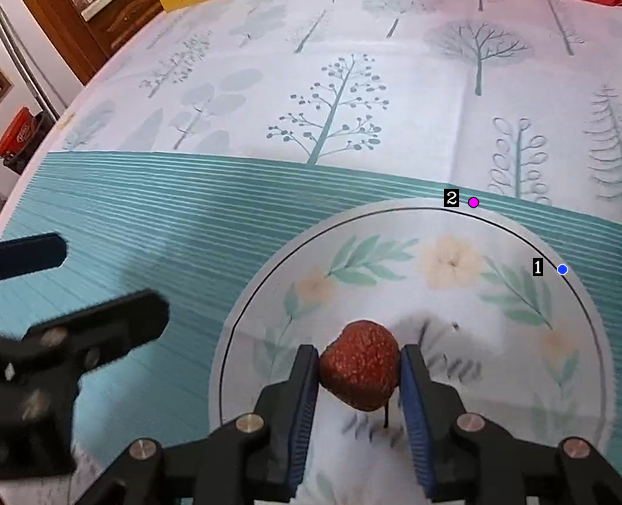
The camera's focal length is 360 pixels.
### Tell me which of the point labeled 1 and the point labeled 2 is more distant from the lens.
point labeled 2

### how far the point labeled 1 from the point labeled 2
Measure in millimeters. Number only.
61

